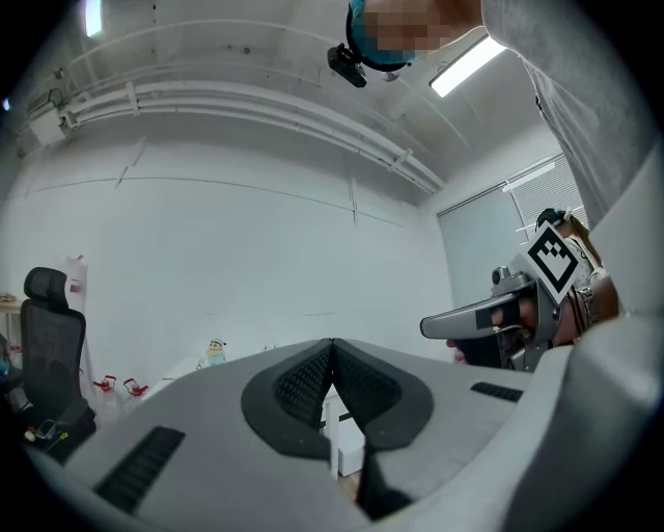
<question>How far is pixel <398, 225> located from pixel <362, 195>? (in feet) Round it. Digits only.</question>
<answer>2</answer>
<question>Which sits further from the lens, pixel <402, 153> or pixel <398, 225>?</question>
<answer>pixel <398, 225></answer>
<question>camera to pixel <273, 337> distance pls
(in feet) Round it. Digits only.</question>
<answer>3</answer>
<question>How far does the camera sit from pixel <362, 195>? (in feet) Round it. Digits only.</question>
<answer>6</answer>
